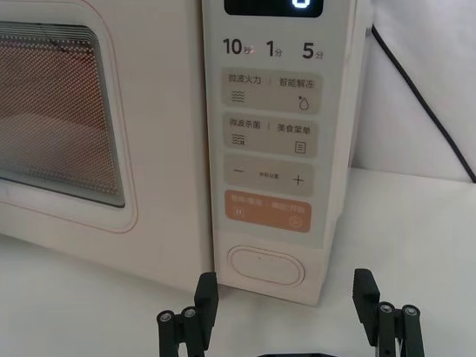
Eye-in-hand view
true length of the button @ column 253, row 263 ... 0.057 metres.
